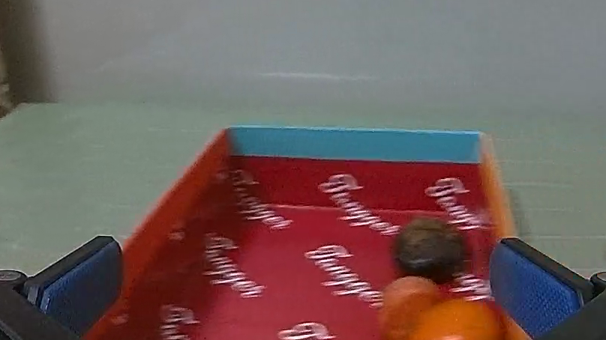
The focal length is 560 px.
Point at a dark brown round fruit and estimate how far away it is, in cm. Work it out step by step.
Location: (427, 247)
Opposite edges: (395, 239), (466, 259)
Size in pixels = √((466 - 395)² + (259 - 239)²) = 74 px
True size ≈ 4.1 cm
Depth = focal length · true size / size in pixels = 560 · 4.1 / 74 = 31.0 cm
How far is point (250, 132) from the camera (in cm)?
37.1
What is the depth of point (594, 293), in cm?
9.2
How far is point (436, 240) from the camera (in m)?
0.29
